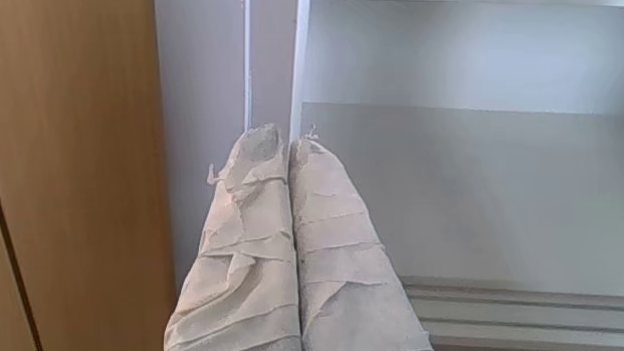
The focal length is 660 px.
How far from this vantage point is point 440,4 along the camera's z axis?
4.169ft

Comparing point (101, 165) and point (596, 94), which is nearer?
point (101, 165)

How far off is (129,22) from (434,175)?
2.748 ft

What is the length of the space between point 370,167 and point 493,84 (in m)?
0.336

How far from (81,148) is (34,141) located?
1.66 inches

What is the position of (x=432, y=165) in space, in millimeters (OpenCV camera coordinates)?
(215, -19, 1264)

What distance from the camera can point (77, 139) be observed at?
556 millimetres

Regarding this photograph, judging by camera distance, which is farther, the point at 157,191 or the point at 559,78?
the point at 559,78

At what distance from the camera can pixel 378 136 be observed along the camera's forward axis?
1.318 meters

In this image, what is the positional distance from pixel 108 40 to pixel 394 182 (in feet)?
2.572

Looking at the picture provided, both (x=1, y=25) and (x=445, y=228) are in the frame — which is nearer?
(x=1, y=25)

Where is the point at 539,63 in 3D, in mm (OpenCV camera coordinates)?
(432, -217, 1355)

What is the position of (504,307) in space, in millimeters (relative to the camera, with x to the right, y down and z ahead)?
(280, 196, 1024)

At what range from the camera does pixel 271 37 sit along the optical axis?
66.3 centimetres

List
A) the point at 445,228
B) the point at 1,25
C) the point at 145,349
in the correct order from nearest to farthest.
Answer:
the point at 1,25
the point at 145,349
the point at 445,228

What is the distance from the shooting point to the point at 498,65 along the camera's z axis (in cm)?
135.4

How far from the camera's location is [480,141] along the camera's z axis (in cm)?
133.3

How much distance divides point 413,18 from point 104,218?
33.19 inches

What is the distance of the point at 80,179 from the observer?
582 millimetres

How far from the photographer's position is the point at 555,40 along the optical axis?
1.325 meters

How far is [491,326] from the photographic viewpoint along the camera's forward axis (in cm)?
99.7

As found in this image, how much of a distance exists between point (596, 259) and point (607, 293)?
6.7 centimetres

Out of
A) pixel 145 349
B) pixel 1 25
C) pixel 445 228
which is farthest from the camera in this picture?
pixel 445 228
